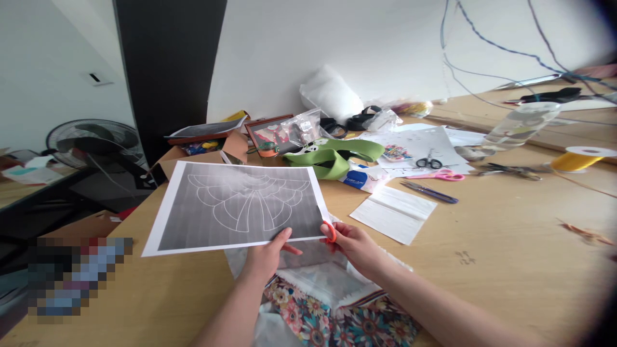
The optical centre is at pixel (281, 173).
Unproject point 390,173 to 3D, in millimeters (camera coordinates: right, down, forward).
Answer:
(351, 2, 486)

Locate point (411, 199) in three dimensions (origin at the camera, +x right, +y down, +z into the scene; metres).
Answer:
(0.332, 0.091, 0.387)

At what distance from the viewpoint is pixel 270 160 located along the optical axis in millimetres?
545

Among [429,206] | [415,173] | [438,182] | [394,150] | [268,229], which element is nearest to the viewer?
[268,229]

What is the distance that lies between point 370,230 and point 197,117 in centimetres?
111.1

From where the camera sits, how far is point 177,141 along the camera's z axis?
21.74 inches

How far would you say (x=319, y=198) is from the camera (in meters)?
0.327

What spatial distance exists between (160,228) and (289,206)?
0.216m

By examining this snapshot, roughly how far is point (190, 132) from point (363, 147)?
65.8 centimetres

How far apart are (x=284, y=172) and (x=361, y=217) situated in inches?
9.31

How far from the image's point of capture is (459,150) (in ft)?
1.636

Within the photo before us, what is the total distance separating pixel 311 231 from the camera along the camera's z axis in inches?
11.11

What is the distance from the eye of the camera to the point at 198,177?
0.294 meters

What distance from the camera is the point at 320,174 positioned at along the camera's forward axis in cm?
44.1

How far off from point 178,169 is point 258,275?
0.909ft

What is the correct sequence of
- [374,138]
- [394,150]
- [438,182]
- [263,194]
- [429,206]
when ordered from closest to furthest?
[263,194]
[429,206]
[438,182]
[394,150]
[374,138]

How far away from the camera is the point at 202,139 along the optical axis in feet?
1.797

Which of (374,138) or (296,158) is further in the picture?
(374,138)

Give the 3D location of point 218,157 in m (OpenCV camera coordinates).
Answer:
(-0.187, -0.061, 0.444)

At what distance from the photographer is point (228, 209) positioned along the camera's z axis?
0.278m

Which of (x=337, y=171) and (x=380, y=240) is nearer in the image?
(x=380, y=240)

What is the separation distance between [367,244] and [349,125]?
2.669ft

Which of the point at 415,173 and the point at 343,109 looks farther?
the point at 343,109
